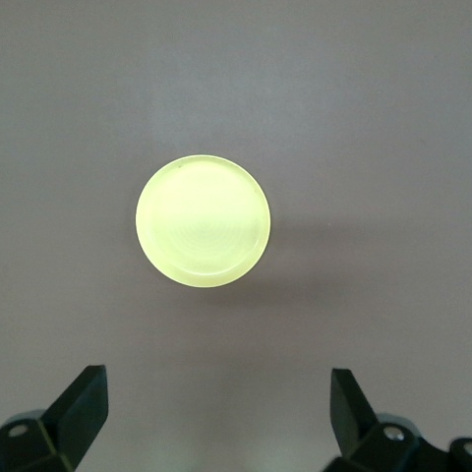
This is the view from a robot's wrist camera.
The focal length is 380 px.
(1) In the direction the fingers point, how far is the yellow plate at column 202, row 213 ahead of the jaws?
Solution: 384 millimeters
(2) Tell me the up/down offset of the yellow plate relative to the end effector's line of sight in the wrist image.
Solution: up by 49 millimeters
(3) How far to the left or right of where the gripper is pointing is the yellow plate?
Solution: left by 49 millimeters
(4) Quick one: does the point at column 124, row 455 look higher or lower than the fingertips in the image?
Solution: lower
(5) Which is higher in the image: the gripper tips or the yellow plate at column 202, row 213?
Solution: the yellow plate at column 202, row 213
